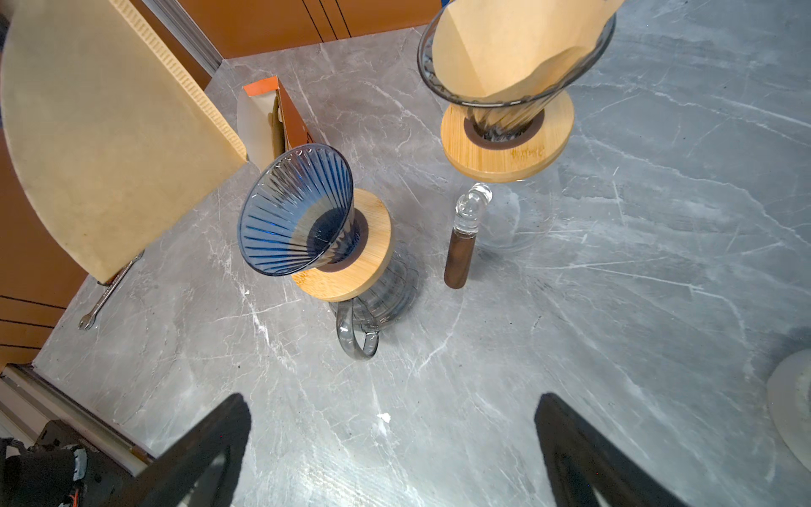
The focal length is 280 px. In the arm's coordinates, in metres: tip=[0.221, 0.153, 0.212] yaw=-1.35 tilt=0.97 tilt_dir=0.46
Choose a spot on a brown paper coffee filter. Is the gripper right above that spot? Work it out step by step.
Brown paper coffee filter: at (508, 46)
Where the gripper would land: (462, 400)
Error right in the picture ≈ 0.075 m
Error up in the picture ≈ 0.214 m
Picture right, in the arm's axes = (cos(yaw), sin(yaw)) = (cos(-1.35), sin(-1.35)) = (0.219, -0.976)
Picture up, in the arm's axes = (-sin(yaw), cos(yaw)) = (0.976, 0.219)
Move = error right × picture right + error up × picture up = 0.075 × (0.219, -0.976) + 0.214 × (0.976, 0.219) = (0.225, -0.026) m
Goal = tip + move = (0.221, 0.153) + (0.225, -0.026) = (0.446, 0.127) m
Length of the move = √(0.225² + (-0.026)²) = 0.226 m
Lined up (within 0.02 m)? 0.226 ≥ 0.02, so no
